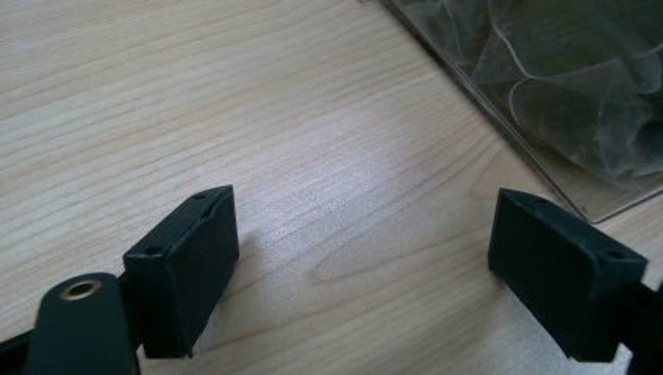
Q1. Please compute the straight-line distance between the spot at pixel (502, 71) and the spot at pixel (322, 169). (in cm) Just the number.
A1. 10.1

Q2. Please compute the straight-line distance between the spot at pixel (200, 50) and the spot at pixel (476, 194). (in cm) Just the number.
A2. 15.3

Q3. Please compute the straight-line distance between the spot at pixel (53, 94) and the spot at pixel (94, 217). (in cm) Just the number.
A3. 7.1

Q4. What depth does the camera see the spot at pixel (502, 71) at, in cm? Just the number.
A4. 16.3

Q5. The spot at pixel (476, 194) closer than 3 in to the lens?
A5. no

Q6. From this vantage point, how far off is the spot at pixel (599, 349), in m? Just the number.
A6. 0.073

